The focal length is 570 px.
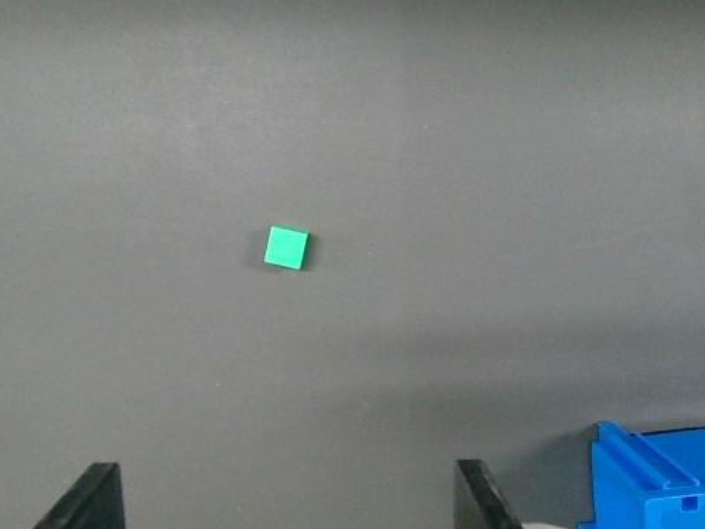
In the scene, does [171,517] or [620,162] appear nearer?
[620,162]

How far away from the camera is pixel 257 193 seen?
0.570 meters

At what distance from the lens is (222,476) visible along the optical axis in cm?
61.0

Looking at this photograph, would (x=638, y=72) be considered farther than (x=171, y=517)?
No

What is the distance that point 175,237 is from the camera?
1.883 feet

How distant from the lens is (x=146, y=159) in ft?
1.845

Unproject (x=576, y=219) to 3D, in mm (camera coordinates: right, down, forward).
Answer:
(223, -44, 581)

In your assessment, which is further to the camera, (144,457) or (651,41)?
(144,457)

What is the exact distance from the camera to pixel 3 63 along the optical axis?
0.546 metres

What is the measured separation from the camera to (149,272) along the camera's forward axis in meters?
0.578

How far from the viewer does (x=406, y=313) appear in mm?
590

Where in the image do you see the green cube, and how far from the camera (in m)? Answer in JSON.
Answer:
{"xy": [285, 247], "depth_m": 0.546}

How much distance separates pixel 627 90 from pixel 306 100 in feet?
1.021

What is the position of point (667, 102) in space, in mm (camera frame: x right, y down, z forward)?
(304, -157, 567)

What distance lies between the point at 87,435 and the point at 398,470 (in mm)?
342

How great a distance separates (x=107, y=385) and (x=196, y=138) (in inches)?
10.93

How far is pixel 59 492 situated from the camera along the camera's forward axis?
1.994 ft

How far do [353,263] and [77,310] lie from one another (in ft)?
0.962
